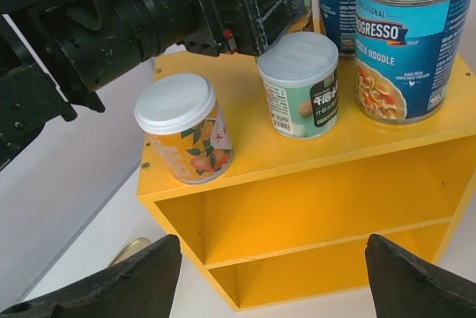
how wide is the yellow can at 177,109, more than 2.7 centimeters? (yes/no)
Yes
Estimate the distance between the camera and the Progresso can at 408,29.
About 24.4 centimeters
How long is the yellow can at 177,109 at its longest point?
About 9.4 centimeters
